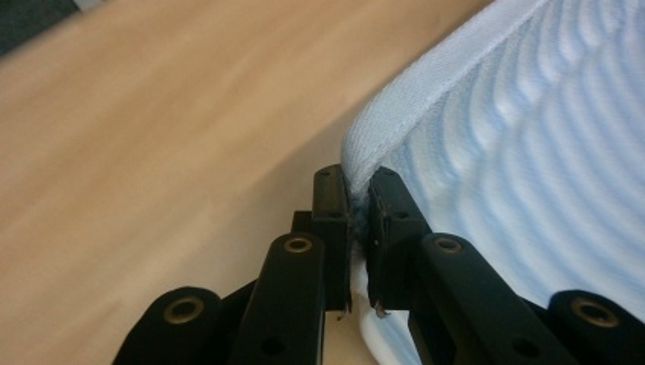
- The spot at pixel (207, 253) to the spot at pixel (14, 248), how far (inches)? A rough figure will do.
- 5 inches
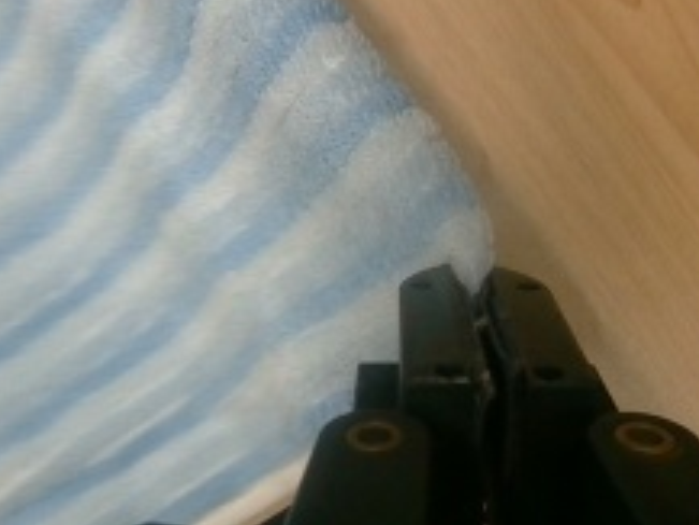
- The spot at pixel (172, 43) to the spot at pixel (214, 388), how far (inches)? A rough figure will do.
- 3 inches
